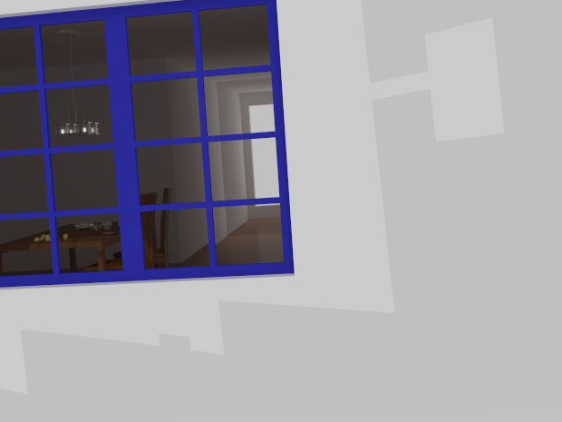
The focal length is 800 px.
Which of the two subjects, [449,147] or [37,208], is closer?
[449,147]

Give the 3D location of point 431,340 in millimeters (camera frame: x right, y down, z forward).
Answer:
(741, 638, 4024)

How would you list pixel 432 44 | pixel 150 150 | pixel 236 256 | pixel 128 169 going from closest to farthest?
pixel 432 44, pixel 128 169, pixel 150 150, pixel 236 256

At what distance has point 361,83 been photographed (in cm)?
395

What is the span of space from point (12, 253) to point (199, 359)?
6.13m

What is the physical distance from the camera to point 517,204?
12.9 feet

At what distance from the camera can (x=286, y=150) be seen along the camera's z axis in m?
4.00

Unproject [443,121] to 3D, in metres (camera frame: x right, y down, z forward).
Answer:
(0.79, -0.43, 3.93)

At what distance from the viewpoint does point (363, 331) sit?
4044mm

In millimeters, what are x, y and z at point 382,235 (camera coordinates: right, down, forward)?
(496, 120, 3999)

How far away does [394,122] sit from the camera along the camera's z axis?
3950 millimetres

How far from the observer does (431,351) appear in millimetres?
4027

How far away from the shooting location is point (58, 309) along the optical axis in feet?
13.7

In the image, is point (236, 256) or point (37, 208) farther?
point (236, 256)

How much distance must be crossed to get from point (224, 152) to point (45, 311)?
9.28 meters

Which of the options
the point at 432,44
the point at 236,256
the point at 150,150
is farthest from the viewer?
the point at 236,256

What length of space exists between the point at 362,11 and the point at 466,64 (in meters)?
0.56

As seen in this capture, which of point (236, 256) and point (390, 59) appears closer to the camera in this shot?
point (390, 59)

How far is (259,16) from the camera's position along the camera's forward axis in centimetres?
691

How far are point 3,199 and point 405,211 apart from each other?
22.3ft

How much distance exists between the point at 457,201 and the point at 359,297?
671 millimetres

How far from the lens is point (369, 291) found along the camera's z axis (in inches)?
159

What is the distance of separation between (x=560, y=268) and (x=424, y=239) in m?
0.65
